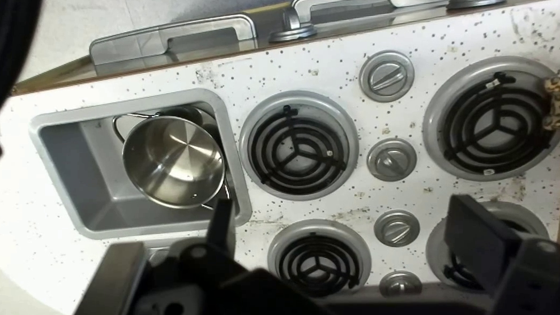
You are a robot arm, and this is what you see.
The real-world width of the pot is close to 13 cm.
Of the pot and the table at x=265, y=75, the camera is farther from the pot.
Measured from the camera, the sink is 52 cm away.
